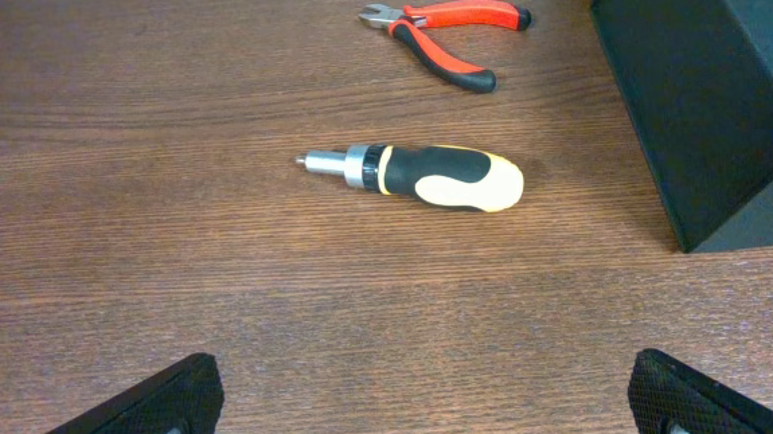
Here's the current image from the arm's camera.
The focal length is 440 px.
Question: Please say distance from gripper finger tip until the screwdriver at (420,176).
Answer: 4.7 inches from the fingertips.

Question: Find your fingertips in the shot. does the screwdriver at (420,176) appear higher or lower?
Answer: In the shot, the screwdriver at (420,176) appears higher than the fingertips.

